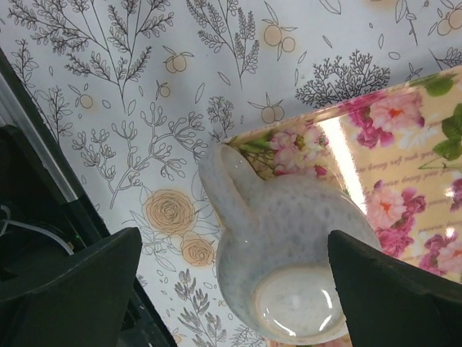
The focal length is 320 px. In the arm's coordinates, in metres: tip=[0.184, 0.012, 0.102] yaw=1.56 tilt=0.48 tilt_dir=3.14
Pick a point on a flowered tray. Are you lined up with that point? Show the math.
Flowered tray: at (414, 150)
Where the gripper would land: (233, 226)
Error right in the picture ≈ 0.119 m
Error up in the picture ≈ 0.022 m
Picture right, in the arm's axes = (cos(yaw), sin(yaw)) = (cos(1.56), sin(1.56)) = (0.011, 1.000)
Picture up, in the arm's axes = (-sin(yaw), cos(yaw)) = (-1.000, 0.011)
Move = error right × picture right + error up × picture up = 0.119 × (0.011, 1.000) + 0.022 × (-1.000, 0.011) = (-0.021, 0.119) m
New position = tip + move = (0.184, 0.012) + (-0.021, 0.119) = (0.163, 0.131) m
Length of the move = √((-0.021)² + 0.119²) = 0.121 m
Lined up (within 0.02 m)? 0.121 ≥ 0.02, so no
